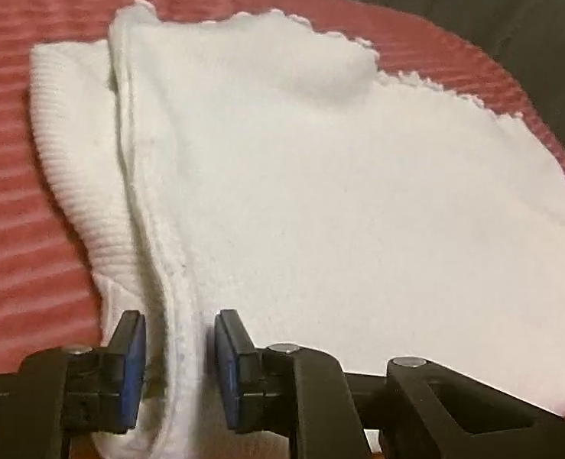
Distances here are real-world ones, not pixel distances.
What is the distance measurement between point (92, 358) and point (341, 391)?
0.149 feet

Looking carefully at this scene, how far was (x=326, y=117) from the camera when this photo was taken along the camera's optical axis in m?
0.29

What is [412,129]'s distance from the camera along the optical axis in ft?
1.12

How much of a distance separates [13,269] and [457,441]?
0.16 m

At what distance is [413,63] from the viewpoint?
500 mm

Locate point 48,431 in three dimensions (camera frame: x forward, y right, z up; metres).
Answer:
(0.072, -0.031, -0.029)

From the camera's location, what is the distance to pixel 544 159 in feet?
1.45

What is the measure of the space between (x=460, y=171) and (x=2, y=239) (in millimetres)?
261

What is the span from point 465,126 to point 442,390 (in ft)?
1.09

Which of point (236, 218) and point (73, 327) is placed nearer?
point (73, 327)

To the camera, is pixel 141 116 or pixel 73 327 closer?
pixel 73 327

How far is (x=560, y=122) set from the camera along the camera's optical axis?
3.919 feet

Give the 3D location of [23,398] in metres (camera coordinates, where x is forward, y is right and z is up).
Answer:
(0.079, -0.039, -0.027)

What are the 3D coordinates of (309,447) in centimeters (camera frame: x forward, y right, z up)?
(7.5, 0.4, -3.0)

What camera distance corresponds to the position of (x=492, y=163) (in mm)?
373

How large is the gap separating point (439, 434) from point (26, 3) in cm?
30.8

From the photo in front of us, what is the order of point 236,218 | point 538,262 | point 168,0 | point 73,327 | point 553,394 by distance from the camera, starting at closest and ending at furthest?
point 73,327
point 236,218
point 553,394
point 538,262
point 168,0

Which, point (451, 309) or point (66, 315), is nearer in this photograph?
point (66, 315)

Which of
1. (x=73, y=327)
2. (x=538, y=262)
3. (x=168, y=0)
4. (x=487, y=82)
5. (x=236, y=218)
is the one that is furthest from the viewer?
(x=487, y=82)

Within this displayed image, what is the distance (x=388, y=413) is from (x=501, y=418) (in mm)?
21

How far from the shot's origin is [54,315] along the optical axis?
0.18 m

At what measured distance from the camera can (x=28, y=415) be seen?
75 mm

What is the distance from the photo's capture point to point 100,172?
0.20 meters
